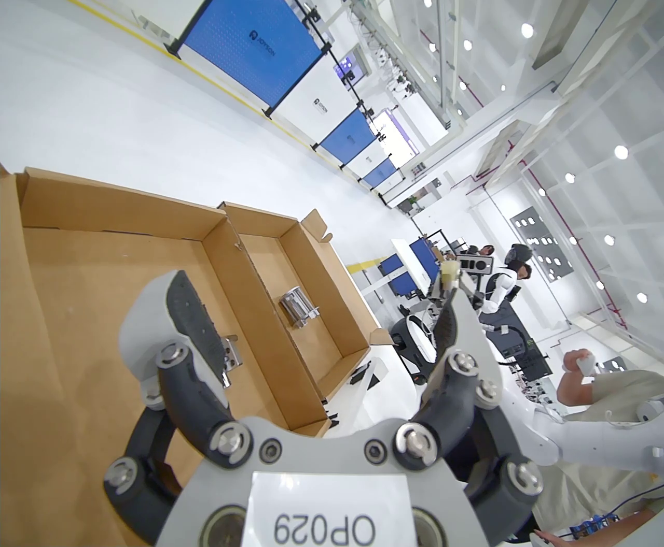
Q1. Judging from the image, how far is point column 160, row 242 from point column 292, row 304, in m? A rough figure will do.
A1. 0.22 metres.

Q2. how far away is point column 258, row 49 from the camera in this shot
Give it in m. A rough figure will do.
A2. 2.41 metres.

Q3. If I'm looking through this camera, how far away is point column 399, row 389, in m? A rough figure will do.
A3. 0.68 metres.

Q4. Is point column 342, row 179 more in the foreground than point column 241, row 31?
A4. No.

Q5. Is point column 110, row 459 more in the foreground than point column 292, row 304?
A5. Yes.

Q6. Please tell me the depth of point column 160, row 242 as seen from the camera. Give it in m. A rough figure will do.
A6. 0.32 metres.

